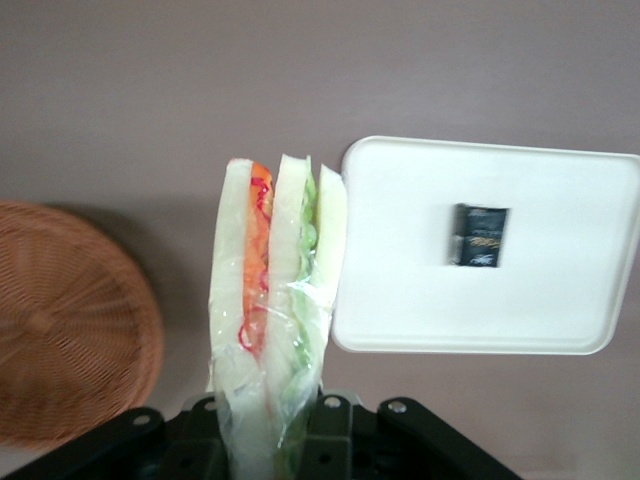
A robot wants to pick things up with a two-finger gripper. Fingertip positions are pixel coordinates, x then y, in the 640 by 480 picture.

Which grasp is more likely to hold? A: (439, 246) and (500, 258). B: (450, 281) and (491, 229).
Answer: A

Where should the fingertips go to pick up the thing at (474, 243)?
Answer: [[440, 214], [511, 226]]

